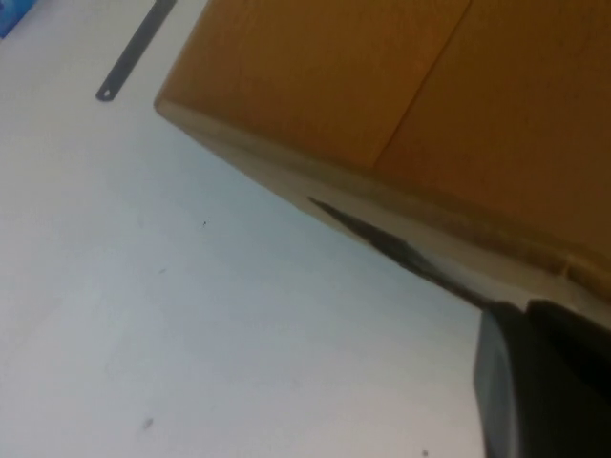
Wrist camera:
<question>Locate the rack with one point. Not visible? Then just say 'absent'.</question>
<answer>absent</answer>
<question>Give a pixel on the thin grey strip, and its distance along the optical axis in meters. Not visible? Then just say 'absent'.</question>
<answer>(135, 52), 0.631 m</answer>
